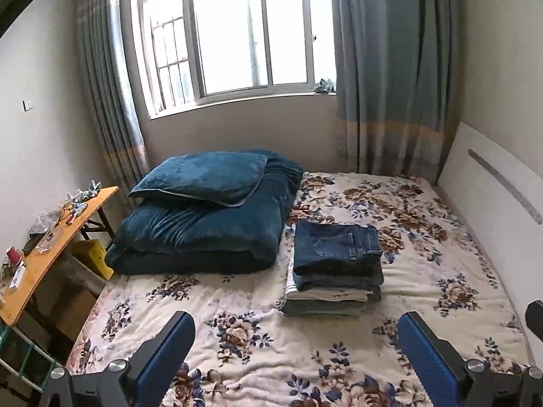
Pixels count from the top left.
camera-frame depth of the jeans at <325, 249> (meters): 0.716
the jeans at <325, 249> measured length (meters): 0.252
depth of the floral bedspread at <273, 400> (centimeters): 56.5
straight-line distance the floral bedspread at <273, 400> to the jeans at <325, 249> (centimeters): 45.8
